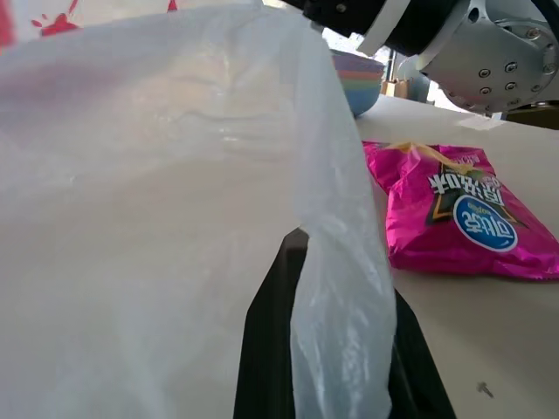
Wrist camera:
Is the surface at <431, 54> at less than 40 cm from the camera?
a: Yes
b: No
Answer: a
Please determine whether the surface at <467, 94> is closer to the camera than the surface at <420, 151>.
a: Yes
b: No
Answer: a
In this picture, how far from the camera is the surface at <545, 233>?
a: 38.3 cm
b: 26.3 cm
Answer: b
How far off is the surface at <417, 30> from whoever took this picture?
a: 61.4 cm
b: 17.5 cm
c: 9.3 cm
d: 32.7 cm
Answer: b
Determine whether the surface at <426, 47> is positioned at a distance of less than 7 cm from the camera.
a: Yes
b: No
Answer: b
